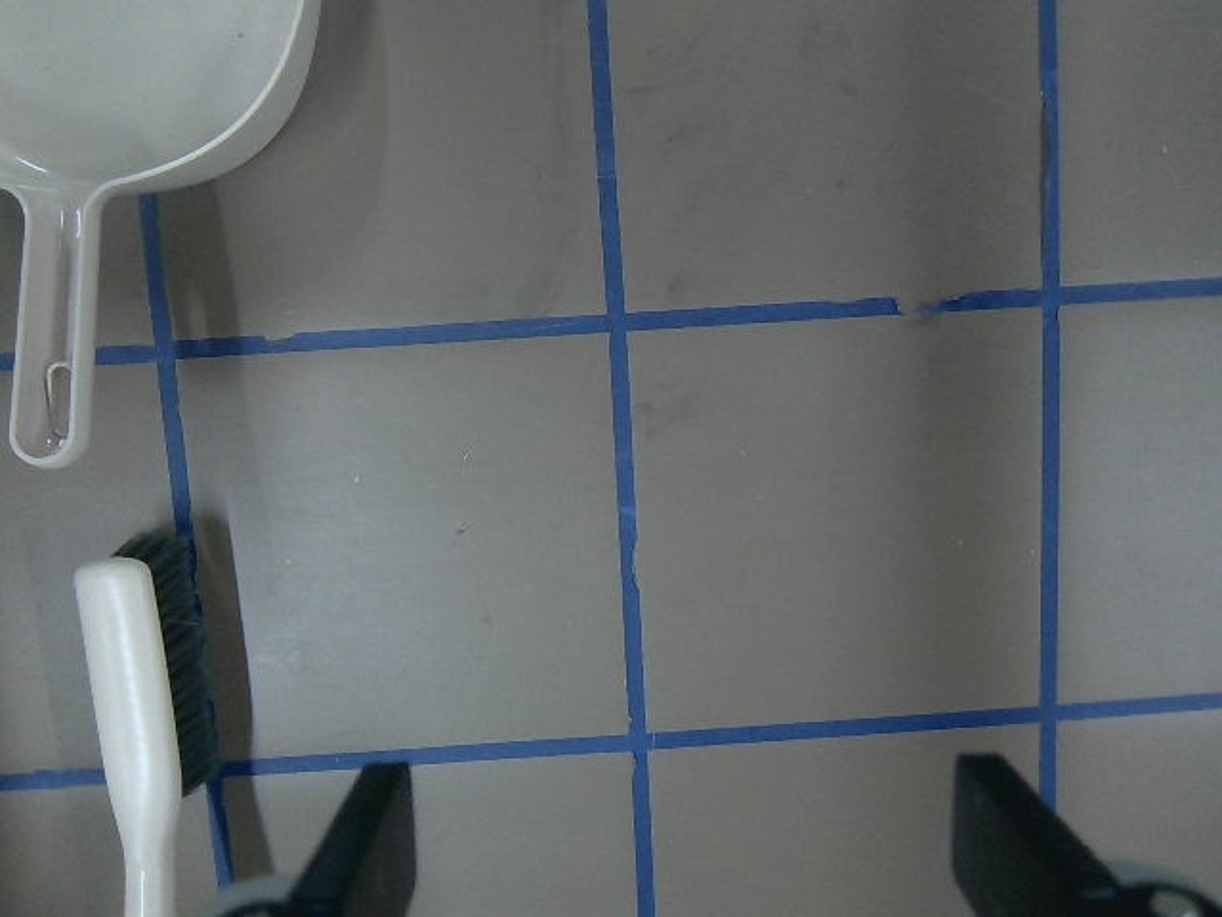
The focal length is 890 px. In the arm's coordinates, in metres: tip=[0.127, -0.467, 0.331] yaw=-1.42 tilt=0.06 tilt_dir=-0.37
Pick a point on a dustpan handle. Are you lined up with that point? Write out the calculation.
Dustpan handle: pixel (58, 306)
Where the gripper would land: (625, 531)
Error right in the picture ≈ -0.256 m
Error up in the picture ≈ 0.120 m
Picture right, in the arm's axes = (cos(yaw), sin(yaw)) = (cos(-1.42), sin(-1.42)) = (0.150, -0.989)
Picture up, in the arm's axes = (-sin(yaw), cos(yaw)) = (0.989, 0.150)
Move = error right × picture right + error up × picture up = -0.256 × (0.150, -0.989) + 0.120 × (0.989, 0.150) = (0.080, 0.271) m
Target = tip + move = (0.127, -0.467) + (0.080, 0.271) = (0.207, -0.196) m
Length of the move = √(0.080² + 0.271²) = 0.283 m
Lined up (within 0.02 m)? 0.283 ≥ 0.02, so no
